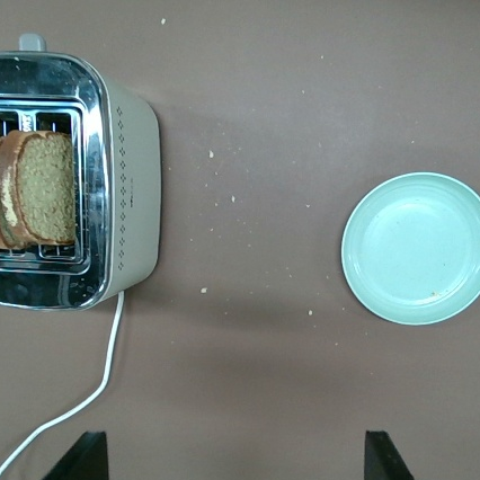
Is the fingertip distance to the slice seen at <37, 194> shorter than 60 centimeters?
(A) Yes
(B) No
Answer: A
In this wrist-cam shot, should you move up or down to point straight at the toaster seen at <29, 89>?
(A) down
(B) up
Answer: B
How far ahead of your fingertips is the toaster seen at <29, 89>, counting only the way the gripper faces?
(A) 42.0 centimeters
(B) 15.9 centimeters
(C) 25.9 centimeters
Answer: C
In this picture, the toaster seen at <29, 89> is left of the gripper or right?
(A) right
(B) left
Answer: B
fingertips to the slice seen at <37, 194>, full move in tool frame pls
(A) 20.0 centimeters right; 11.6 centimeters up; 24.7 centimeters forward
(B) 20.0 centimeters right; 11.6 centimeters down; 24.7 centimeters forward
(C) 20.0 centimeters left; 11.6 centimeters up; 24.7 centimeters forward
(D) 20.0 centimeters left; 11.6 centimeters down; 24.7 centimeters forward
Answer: C
